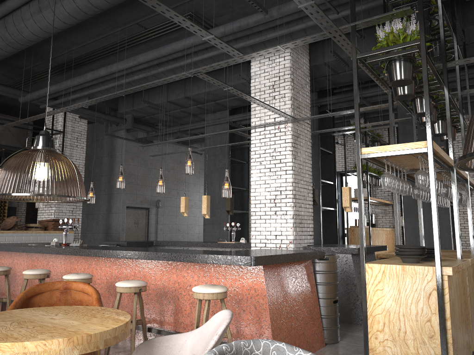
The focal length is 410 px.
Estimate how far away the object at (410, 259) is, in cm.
352.5
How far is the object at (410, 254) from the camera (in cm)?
352.9
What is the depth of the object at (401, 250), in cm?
353.3
